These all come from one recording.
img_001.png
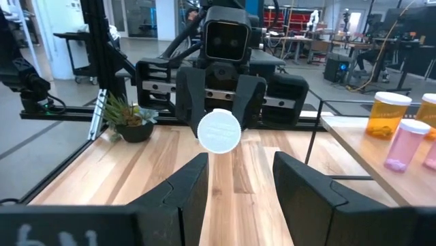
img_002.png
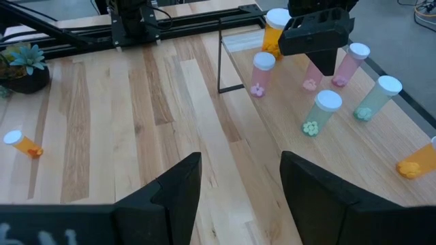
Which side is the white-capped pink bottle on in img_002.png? Right
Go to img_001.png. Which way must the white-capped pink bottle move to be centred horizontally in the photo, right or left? Left
